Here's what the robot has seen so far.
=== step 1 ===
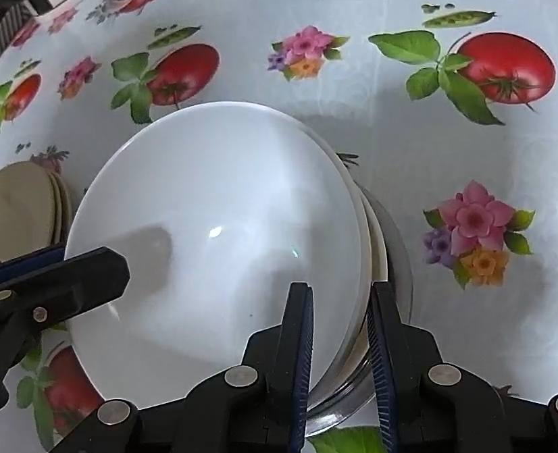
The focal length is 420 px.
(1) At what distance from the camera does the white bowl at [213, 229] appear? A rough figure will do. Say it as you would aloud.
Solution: Seventeen centimetres.
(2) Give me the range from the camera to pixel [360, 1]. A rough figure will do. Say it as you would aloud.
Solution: Twenty-nine centimetres.
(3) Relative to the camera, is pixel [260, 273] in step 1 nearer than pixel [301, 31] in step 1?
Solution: Yes.
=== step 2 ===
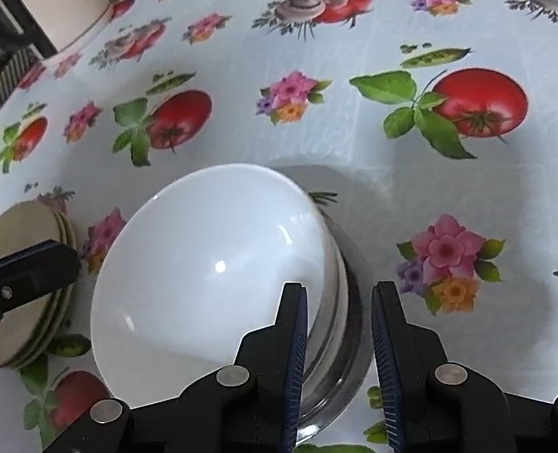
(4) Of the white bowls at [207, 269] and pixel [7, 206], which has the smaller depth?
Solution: The white bowls at [207, 269].
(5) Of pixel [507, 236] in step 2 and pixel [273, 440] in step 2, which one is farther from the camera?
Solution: Pixel [507, 236] in step 2.
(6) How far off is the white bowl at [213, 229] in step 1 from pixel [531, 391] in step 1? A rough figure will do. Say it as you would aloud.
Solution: Sixteen centimetres.
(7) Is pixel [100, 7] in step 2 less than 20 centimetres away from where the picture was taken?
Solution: No.
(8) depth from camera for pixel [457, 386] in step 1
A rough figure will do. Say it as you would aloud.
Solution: Seven centimetres.
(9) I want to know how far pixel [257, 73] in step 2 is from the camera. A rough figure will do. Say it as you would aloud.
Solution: Thirty-four centimetres.
